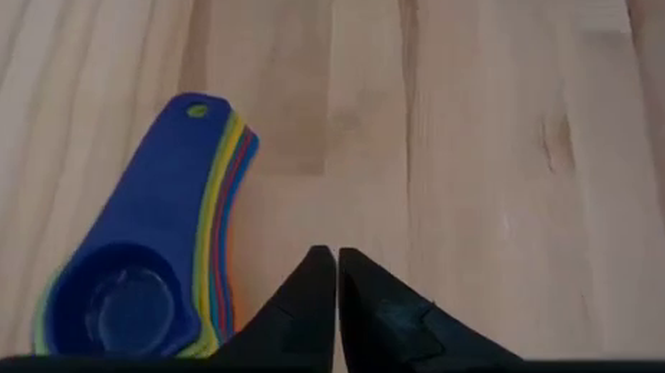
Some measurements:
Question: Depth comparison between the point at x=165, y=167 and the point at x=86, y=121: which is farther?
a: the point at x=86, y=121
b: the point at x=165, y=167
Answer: a

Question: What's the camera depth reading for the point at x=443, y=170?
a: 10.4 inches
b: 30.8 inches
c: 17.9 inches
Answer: a

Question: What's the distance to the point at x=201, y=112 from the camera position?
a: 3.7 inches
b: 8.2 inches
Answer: b

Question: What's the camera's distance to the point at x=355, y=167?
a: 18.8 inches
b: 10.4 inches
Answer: b

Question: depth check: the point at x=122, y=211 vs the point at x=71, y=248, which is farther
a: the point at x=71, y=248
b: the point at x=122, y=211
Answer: a

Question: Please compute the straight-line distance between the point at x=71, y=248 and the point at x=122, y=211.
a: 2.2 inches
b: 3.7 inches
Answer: b

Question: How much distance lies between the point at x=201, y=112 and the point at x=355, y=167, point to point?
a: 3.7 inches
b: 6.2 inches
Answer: a

